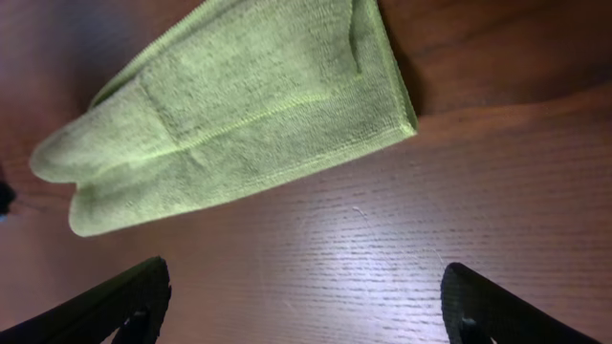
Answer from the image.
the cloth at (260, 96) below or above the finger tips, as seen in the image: above
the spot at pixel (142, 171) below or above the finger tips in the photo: above
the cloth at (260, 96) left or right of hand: left
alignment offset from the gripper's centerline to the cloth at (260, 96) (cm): left by 2.6; up by 3.4
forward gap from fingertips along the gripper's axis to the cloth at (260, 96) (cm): 11.4
